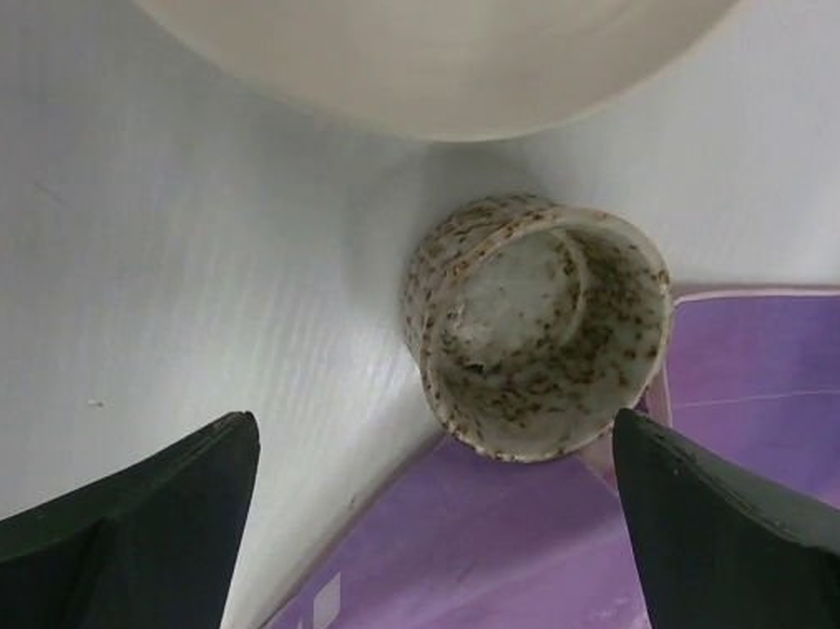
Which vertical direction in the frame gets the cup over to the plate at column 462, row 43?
up
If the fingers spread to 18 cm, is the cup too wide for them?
nope
